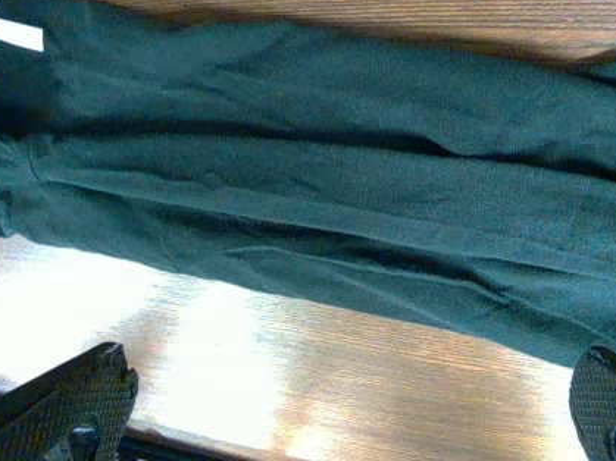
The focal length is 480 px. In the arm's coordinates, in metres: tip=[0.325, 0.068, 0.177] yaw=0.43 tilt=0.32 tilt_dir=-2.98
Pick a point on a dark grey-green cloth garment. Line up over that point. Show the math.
Dark grey-green cloth garment: at (507, 201)
Where the gripper would land: (455, 151)
Error right in the image ≈ 0.030 m
Error up in the image ≈ -0.024 m
Image right, in the arm's axes = (cos(yaw), sin(yaw)) = (cos(0.43), sin(0.43)) = (0.909, 0.417)
Image up, in the arm's axes = (-sin(yaw), cos(yaw)) = (-0.417, 0.909)
Move = error right × image right + error up × image up = 0.030 × (0.909, 0.417) + (-0.024) × (-0.417, 0.909) = (0.037, -0.009) m
Goal = tip + move = (0.325, 0.068) + (0.037, -0.009) = (0.362, 0.059) m
Distance to move = √(0.037² + (-0.009)²) = 0.038 m
Lined up before moving (within 0.02 m)? 0.038 ≥ 0.02, so no
